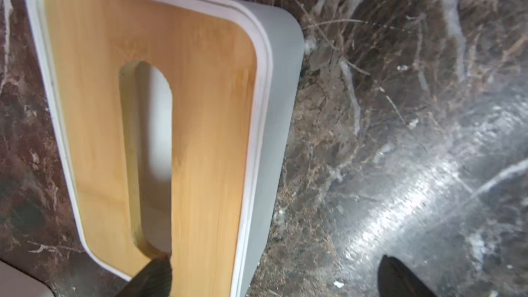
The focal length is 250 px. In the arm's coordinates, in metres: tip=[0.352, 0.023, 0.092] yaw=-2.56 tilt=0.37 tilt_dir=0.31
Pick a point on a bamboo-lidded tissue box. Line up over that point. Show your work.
Bamboo-lidded tissue box: at (170, 67)
Where the gripper would land: (315, 167)
Error right in the picture ≈ -0.054 m
Error up in the picture ≈ 0.065 m
Picture right, in the arm's axes = (cos(yaw), sin(yaw)) = (cos(-2.56), sin(-2.56)) = (-0.836, -0.549)
Picture up, in the arm's axes = (-sin(yaw), cos(yaw)) = (0.549, -0.836)
Move = error right × picture right + error up × picture up = -0.054 × (-0.836, -0.549) + 0.065 × (0.549, -0.836) = (0.081, -0.025) m
Target = tip + move = (0.352, 0.023) + (0.081, -0.025) = (0.433, -0.002) m
Distance to move = √(0.081² + (-0.025)²) = 0.085 m
Lined up already (within 0.02 m)? 0.085 ≥ 0.02, so no
